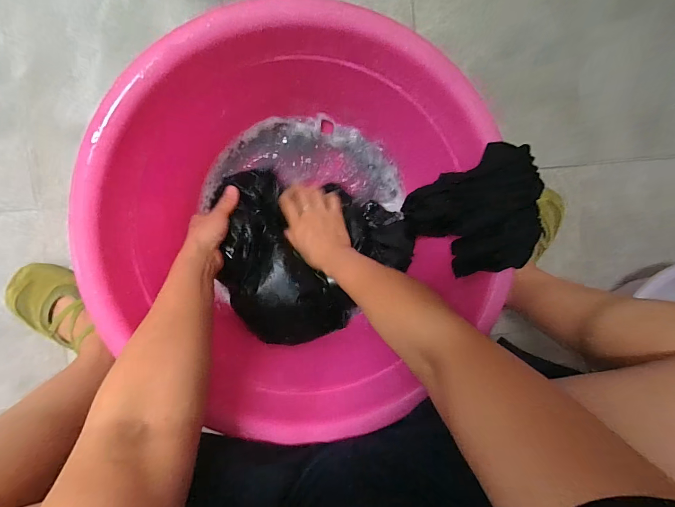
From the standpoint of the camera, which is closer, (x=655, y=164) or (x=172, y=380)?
(x=172, y=380)

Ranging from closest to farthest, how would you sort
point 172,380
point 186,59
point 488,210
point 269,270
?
point 172,380 < point 186,59 < point 488,210 < point 269,270

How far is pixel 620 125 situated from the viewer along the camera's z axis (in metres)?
0.636

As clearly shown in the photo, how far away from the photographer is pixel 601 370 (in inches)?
15.50

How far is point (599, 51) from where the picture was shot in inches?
23.66

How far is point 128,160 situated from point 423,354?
349mm

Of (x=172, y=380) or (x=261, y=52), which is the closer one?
(x=172, y=380)

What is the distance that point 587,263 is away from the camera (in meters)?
0.626

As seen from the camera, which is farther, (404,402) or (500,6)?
(500,6)

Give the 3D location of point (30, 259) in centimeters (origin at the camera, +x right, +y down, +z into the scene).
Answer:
(-45.4, 0.9, 50.6)

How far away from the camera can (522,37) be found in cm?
56.9

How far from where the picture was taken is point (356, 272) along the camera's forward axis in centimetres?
42.5

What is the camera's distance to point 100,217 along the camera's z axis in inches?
13.37

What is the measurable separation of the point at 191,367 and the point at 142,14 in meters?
0.513

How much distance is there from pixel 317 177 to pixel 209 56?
0.797 feet

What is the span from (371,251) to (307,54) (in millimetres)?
274

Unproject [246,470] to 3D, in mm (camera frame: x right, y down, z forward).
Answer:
(-91, 216, 341)

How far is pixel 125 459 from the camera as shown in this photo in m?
0.234

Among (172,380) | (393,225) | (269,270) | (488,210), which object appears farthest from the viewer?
(393,225)

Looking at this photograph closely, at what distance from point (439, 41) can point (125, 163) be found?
52.4 centimetres

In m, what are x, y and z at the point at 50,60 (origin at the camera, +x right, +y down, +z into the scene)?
(-0.410, -0.275, 0.488)

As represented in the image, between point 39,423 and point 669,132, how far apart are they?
0.996 meters

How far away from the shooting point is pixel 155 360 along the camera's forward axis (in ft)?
0.970
